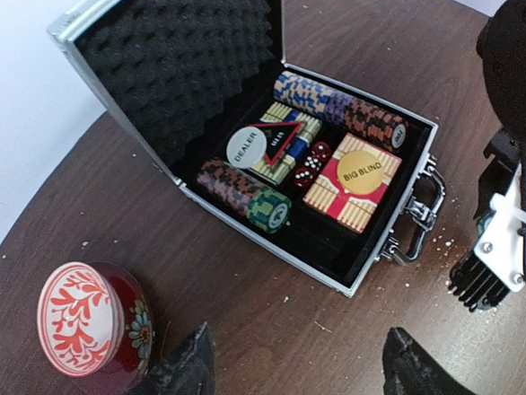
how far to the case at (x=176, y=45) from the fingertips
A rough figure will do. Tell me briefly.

Around 9 in to the case.

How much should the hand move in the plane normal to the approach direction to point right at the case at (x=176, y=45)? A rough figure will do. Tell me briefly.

You'd move 4 in left and 4 in up.

